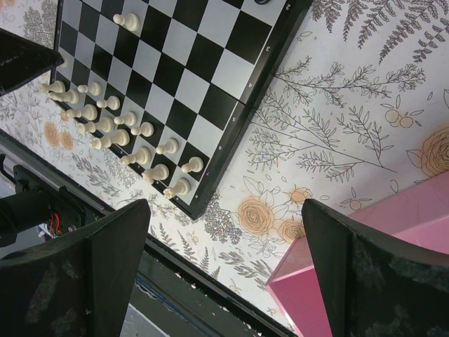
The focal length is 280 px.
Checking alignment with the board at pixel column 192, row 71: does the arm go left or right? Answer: Left.
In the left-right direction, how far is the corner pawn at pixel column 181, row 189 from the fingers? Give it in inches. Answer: Left by 1.8 in.
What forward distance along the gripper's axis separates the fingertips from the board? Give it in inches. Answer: 6.1 in.
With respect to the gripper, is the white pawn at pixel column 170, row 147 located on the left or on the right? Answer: Left.
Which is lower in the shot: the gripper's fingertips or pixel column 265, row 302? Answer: Pixel column 265, row 302.
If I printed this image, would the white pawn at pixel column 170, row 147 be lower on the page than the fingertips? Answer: No.
